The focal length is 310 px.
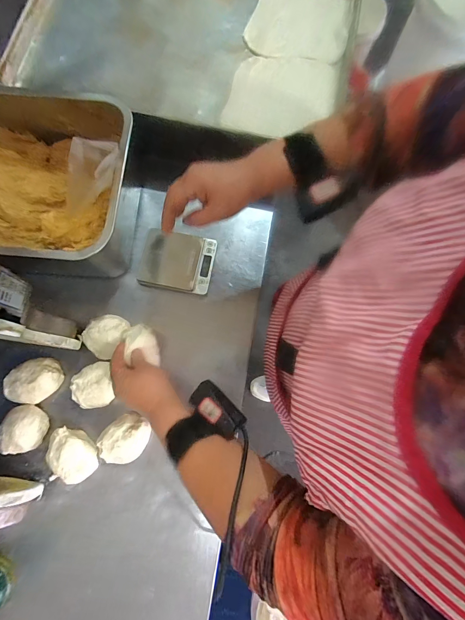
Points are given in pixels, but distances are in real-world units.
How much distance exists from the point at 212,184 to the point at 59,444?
0.421m

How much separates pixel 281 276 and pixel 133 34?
3.285 ft

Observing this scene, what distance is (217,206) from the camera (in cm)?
36.5

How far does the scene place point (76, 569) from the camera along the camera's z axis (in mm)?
461

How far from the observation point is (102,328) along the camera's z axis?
49.5cm

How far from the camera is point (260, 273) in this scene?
564 millimetres

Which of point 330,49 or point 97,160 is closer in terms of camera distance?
point 97,160

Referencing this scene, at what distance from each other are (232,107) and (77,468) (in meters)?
0.660

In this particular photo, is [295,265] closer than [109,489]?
No

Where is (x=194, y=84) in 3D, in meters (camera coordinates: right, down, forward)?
(-0.069, -0.408, 0.561)

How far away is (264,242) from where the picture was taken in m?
0.576

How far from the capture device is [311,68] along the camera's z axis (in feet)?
1.888

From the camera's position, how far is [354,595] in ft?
0.647

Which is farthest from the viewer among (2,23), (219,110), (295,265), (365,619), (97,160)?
(295,265)

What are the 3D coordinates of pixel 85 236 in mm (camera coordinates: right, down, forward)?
(-206, -102, 433)

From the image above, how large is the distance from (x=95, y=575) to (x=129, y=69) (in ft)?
2.789

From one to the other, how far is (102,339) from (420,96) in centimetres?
50.1

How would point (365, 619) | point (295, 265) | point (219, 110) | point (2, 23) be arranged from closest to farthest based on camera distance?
point (365, 619) < point (219, 110) < point (2, 23) < point (295, 265)

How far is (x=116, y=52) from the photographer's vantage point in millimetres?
594

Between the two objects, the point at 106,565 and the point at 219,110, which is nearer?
the point at 106,565

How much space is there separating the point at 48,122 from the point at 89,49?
0.698 feet

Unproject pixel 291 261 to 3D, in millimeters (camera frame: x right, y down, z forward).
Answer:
(269, -222, 1428)

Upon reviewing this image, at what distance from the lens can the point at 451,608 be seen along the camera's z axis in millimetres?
138
